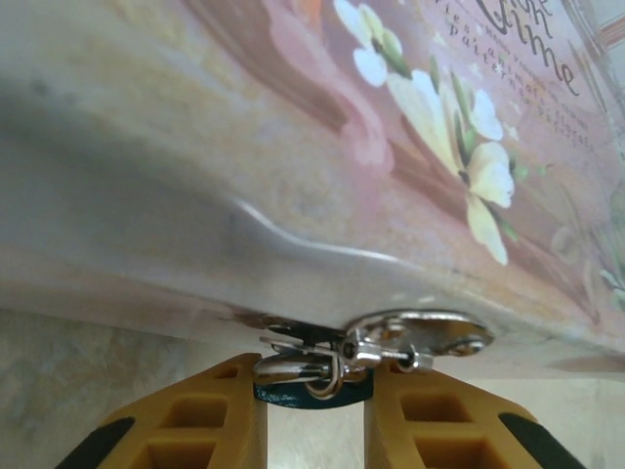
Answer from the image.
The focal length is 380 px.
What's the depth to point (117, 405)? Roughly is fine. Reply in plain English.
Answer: The camera is separated from point (117, 405) by 10 cm.
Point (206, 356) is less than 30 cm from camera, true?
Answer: yep
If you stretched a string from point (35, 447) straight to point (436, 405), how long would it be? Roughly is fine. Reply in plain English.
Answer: Point (35, 447) and point (436, 405) are 9 cm apart.
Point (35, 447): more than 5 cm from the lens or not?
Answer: yep
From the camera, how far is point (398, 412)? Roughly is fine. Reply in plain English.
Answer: Looking through the camera, point (398, 412) is about 6 cm away.
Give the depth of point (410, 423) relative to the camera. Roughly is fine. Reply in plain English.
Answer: In camera coordinates, point (410, 423) has a depth of 6 cm.
